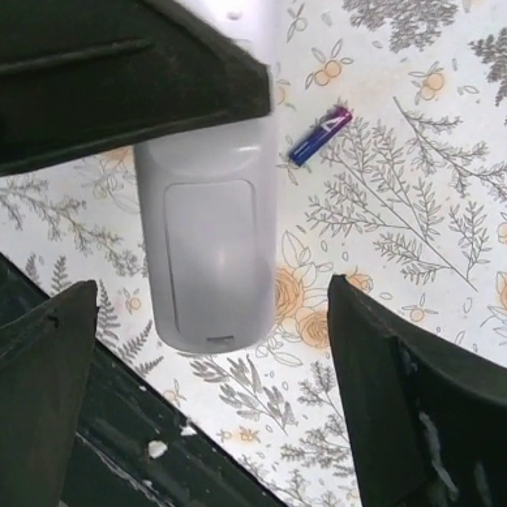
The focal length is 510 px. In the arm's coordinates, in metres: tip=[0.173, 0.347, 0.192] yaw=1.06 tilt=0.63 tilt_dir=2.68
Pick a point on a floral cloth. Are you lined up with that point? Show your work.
Floral cloth: pixel (469, 29)
Where the gripper would land, going straight down: (214, 275)
Offset right in the picture ≈ 0.139 m
Offset up in the picture ≈ 0.095 m
Picture right, in the arm's axes = (cos(yaw), sin(yaw)) = (cos(1.06), sin(1.06)) = (0.489, 0.872)
Picture up, in the arm's axes = (-sin(yaw), cos(yaw)) = (-0.872, 0.489)
Move = offset right × picture right + offset up × picture up = 0.139 × (0.489, 0.872) + 0.095 × (-0.872, 0.489) = (-0.015, 0.168) m
Goal = tip + move = (0.173, 0.347) + (-0.015, 0.168) = (0.158, 0.515) m
Length of the move = √((-0.015)² + 0.168²) = 0.169 m
Lined up (within 0.02 m)? 0.169 ≥ 0.02, so no
